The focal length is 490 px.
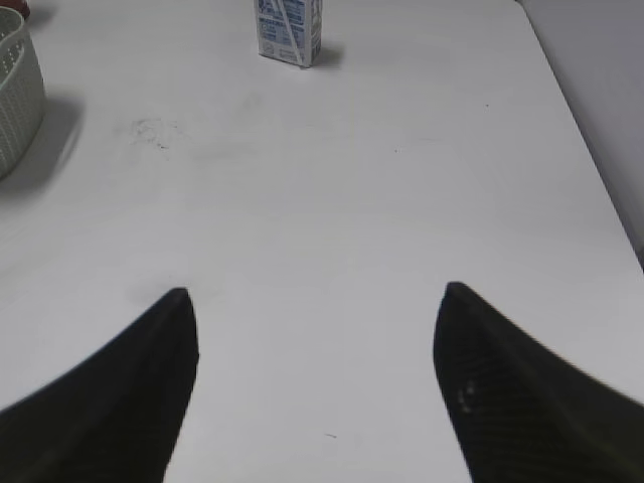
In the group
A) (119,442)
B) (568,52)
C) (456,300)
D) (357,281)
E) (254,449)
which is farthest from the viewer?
(568,52)

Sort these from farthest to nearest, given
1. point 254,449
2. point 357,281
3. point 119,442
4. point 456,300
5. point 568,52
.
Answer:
point 568,52 > point 357,281 > point 254,449 > point 456,300 > point 119,442

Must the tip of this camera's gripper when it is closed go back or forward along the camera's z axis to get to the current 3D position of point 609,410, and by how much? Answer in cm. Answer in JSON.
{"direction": "back", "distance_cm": 5.1}

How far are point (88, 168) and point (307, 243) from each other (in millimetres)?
205

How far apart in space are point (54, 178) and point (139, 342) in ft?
1.288

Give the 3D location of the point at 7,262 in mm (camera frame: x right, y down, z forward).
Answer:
(-232, 29, 365)

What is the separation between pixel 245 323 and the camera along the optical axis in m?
0.338

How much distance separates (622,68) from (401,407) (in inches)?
15.13

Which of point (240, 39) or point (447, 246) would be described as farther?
point (240, 39)

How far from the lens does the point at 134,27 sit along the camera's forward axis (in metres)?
0.573

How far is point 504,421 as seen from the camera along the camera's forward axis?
3.31 inches

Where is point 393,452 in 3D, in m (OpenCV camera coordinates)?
(0.041, 0.134, 0.290)

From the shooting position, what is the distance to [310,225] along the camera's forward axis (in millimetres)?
397

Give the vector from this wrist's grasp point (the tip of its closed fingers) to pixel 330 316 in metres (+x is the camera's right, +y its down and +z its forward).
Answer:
(0.006, 0.040, 0.223)

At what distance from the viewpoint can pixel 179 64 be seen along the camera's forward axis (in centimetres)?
53.0

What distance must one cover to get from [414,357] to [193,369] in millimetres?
240

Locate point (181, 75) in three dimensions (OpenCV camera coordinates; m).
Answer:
(-0.149, -0.153, 0.517)

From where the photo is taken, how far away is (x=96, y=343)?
1.078 ft

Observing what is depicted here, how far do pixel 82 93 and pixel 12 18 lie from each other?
0.088m

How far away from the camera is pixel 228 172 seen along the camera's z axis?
43.1 cm

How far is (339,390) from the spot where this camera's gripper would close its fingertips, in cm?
20.6

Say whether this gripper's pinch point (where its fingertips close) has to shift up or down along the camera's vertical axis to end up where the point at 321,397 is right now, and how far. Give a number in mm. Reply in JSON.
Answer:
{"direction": "down", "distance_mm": 83}

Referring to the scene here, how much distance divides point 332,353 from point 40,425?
0.269m

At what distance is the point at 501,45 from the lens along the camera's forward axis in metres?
0.566

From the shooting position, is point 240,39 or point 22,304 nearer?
point 22,304

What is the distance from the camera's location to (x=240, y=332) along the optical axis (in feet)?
1.093

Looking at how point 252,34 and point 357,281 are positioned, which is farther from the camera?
point 252,34
